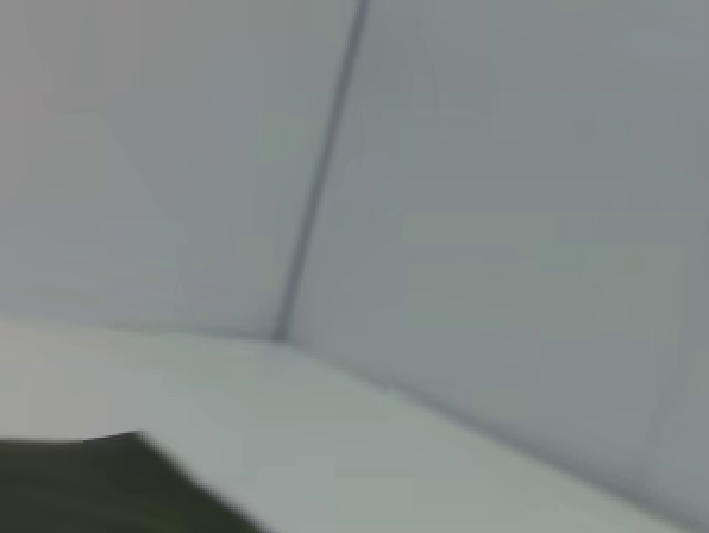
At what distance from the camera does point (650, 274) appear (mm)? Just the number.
1085

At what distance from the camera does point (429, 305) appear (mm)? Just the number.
1227

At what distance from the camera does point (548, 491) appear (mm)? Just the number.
1044

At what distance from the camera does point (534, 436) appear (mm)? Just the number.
1147

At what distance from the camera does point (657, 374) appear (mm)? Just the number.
1074

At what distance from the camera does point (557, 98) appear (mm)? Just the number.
1154

